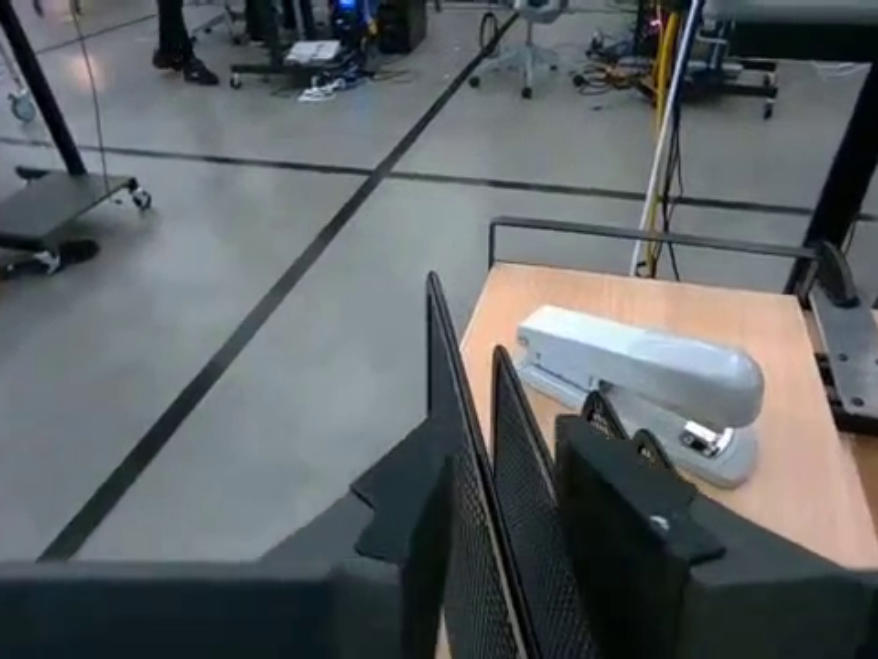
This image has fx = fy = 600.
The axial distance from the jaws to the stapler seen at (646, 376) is 15.3cm.
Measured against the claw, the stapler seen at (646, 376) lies right.
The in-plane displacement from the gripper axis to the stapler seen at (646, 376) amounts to 7.9cm right and 5.5cm down.
